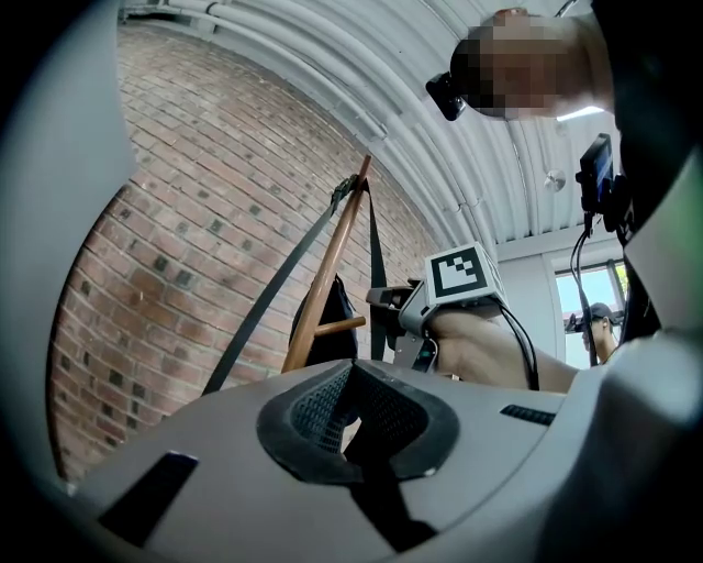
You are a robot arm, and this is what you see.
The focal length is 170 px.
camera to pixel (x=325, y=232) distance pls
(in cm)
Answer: 66.1 centimetres
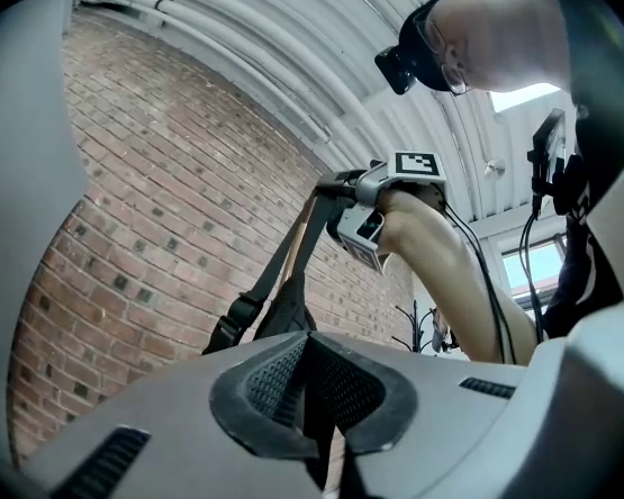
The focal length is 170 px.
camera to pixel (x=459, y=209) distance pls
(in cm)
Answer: 164.4 centimetres
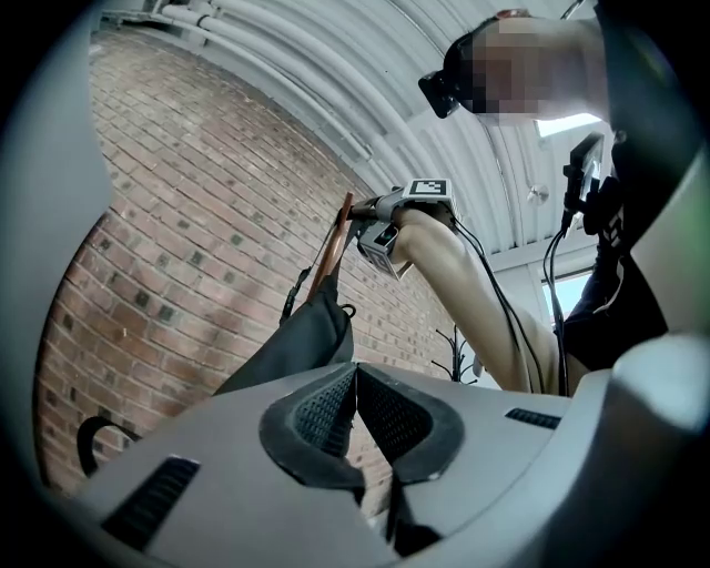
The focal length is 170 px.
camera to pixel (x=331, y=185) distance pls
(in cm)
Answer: 85.4 centimetres
